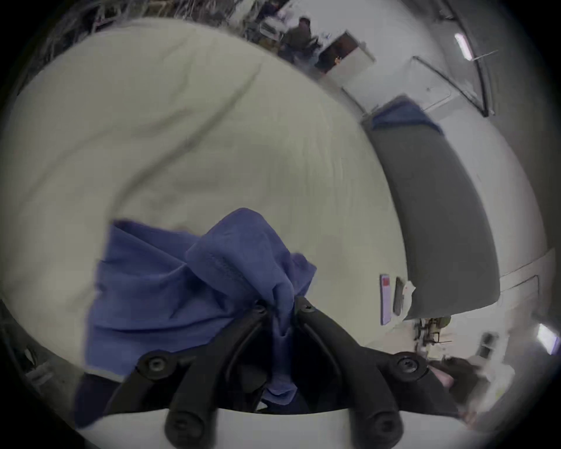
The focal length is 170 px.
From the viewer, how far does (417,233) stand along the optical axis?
653mm

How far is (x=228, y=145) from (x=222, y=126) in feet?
0.170

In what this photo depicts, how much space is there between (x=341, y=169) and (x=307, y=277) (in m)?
0.387

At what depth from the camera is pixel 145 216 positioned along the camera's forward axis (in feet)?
0.515

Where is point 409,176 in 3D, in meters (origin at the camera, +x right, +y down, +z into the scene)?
(0.729, -0.274, 0.737)

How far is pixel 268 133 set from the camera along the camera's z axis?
0.341 meters

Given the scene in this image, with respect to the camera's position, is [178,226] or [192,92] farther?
[192,92]

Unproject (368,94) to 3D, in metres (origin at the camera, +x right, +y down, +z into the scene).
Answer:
(3.774, -5.619, 5.059)

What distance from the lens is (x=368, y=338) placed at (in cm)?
33.0

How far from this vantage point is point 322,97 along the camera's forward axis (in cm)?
77.1

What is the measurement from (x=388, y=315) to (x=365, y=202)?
392 mm

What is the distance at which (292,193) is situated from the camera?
1.041 ft

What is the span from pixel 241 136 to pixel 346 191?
0.331 meters

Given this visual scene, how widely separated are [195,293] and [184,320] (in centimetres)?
3.6

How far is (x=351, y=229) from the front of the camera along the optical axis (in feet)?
1.341

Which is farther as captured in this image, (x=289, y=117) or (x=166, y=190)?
(x=289, y=117)

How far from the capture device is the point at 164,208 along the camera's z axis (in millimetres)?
175

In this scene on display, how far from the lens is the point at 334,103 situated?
2.907 ft

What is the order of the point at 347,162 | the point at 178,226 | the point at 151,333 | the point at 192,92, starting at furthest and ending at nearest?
the point at 347,162 > the point at 192,92 > the point at 178,226 > the point at 151,333

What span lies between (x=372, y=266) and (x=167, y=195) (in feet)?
1.649

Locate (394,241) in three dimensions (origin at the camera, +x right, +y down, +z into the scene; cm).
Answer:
(50.3, 7.1, 62.2)

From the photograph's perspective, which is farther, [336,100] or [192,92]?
[336,100]

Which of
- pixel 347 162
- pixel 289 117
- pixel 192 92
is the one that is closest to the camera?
pixel 192 92
